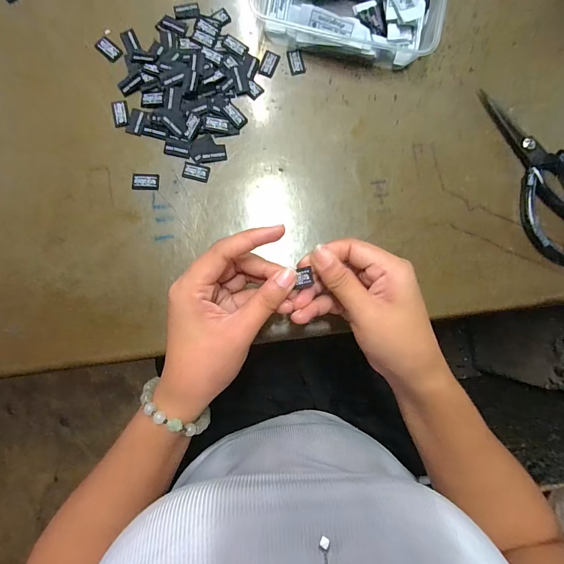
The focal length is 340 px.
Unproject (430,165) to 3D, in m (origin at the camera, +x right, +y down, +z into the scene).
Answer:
(0.143, -0.112, 0.324)

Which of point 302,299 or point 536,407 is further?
point 536,407

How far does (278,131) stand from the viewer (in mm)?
324

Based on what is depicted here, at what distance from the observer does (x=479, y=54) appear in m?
0.339

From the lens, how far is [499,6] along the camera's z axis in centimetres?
34.4

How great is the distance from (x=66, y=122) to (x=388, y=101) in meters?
0.309

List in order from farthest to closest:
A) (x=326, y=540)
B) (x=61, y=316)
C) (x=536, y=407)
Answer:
(x=536, y=407), (x=61, y=316), (x=326, y=540)

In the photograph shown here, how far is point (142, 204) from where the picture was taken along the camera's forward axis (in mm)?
311

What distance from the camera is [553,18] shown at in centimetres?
34.5

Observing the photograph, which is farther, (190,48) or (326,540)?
(190,48)

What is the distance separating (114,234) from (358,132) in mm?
249

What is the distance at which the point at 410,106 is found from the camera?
0.330 metres

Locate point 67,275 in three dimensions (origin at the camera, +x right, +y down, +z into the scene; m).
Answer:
(-0.192, -0.006, 0.302)

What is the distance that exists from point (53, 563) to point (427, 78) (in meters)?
0.519

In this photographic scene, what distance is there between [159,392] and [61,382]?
3.442ft

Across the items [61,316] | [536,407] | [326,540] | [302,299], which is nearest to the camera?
[326,540]

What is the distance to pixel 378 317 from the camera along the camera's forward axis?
219 mm

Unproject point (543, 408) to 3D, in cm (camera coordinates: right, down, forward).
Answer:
(50.3, 24.3, 64.9)

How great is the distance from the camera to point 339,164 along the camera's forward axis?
0.322 m

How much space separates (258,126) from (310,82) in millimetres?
68

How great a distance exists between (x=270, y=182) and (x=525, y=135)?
0.822ft

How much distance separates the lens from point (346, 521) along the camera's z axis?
193 millimetres
